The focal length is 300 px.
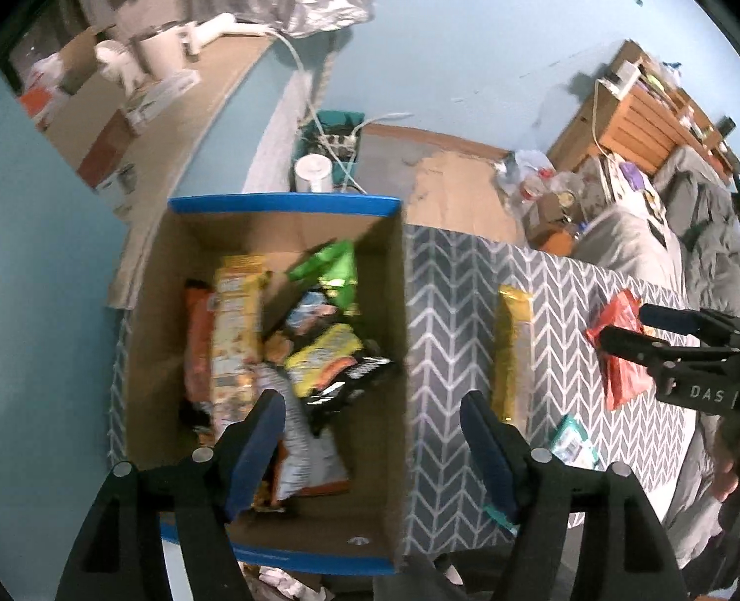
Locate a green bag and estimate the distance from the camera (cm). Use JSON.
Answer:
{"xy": [333, 269], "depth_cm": 27.8}

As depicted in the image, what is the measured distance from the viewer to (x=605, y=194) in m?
0.877

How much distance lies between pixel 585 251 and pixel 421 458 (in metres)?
1.124

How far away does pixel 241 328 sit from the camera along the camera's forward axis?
22.3cm

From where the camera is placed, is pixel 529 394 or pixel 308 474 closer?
pixel 308 474

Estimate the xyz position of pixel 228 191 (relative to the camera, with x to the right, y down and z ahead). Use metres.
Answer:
(-0.313, -0.247, 0.598)

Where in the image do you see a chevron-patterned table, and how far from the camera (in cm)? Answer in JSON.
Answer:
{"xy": [451, 299], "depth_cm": 34.5}

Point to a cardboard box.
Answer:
(387, 259)

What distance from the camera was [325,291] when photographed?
10.47 inches

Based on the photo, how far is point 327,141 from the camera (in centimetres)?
116.2

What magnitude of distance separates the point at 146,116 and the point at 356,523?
68.2 centimetres

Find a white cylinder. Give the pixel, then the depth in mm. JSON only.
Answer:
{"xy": [313, 173], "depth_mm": 922}

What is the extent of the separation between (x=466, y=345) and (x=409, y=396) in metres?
0.153

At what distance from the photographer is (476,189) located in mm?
1278

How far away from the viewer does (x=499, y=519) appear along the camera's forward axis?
259 millimetres

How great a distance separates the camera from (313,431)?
0.229 meters

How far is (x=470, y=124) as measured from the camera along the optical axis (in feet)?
3.924

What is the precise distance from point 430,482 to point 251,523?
0.191 m

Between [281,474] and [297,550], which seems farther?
[281,474]

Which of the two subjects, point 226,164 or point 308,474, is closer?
point 308,474

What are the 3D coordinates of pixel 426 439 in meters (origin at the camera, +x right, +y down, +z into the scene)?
(0.060, 0.147, 0.295)
